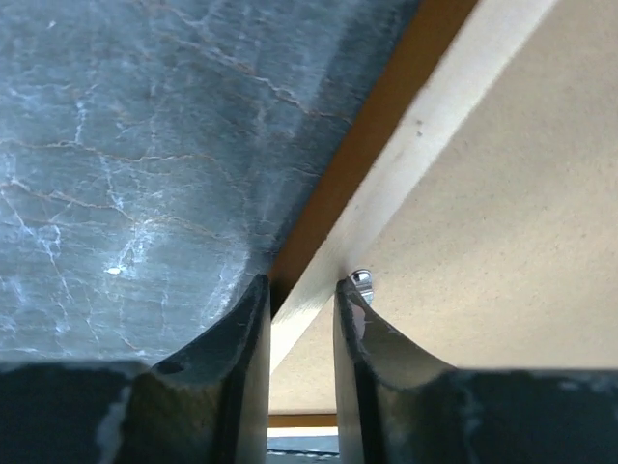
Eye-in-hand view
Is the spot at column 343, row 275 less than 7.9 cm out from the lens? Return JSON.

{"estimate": false}

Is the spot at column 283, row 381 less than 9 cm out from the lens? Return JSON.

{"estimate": false}

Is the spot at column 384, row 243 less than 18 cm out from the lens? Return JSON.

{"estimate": true}

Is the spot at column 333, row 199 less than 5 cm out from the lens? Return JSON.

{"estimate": false}

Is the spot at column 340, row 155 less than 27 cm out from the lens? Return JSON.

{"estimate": true}

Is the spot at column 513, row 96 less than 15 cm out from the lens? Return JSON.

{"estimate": true}

